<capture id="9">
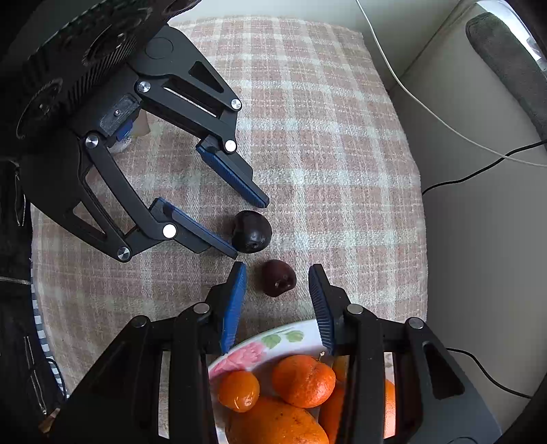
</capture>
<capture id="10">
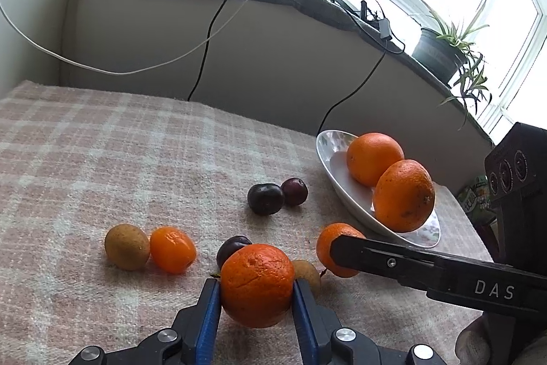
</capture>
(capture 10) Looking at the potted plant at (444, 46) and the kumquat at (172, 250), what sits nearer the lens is the kumquat.
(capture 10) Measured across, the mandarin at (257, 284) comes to 3.2 cm.
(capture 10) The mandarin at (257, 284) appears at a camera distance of 10.7 cm.
